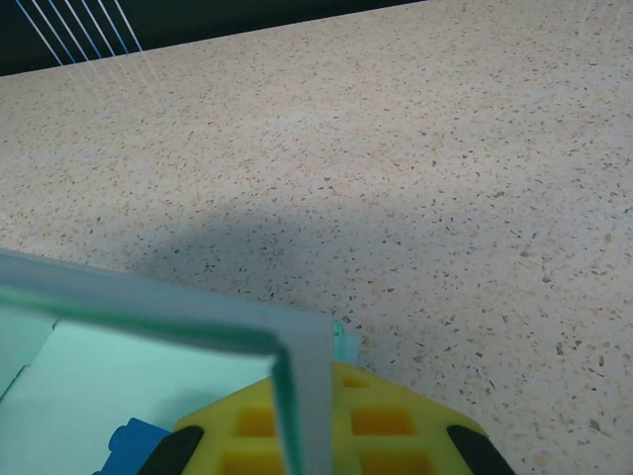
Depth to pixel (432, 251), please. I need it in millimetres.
That's 216 mm.

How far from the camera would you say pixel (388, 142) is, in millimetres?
277 mm or so.

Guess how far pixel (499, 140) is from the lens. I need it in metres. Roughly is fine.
That's 0.26 m.

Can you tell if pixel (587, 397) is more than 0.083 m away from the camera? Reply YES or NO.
YES.

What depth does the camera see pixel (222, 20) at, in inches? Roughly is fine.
About 18 in.

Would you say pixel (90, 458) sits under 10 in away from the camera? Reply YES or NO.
YES.

